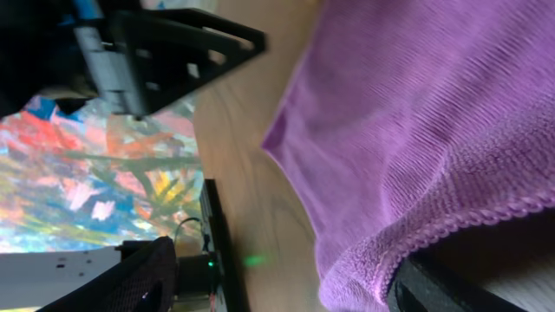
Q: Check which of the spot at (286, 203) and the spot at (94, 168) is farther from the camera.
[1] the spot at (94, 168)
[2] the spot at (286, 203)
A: 1
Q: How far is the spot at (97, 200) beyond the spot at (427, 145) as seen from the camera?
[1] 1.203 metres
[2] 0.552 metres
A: 1
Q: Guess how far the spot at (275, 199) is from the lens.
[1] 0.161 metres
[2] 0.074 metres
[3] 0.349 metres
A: 3
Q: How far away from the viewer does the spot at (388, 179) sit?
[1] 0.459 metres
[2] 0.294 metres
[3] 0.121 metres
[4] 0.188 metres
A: 4
